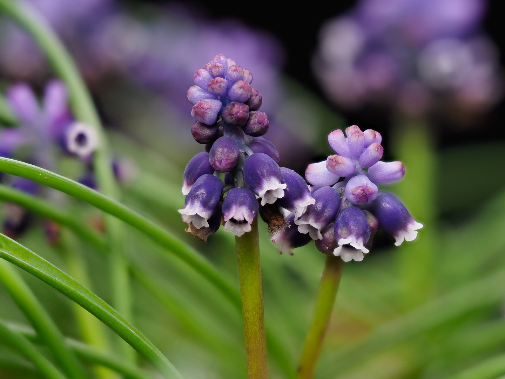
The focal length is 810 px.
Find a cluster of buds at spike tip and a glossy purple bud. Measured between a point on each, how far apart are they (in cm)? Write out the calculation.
Cluster of buds at spike tip: pixel (235, 158), depth ≈ 7.6 cm
Glossy purple bud: pixel (351, 234), depth ≈ 7.7 cm
Gap across the image ≈ 1.3 cm
Depth gap = 7.7 - 7.6 = 0.1 cm
Distance = √(gap across the image² + depth gap²) = √(1.3² + 0.1²) = 1.3 cm
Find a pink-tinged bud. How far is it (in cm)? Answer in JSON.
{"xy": [386, 172], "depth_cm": 8.1}
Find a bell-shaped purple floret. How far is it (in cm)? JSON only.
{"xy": [394, 218], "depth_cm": 7.9}
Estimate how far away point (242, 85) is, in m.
0.08
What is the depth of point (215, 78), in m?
0.08
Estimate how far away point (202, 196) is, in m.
0.08
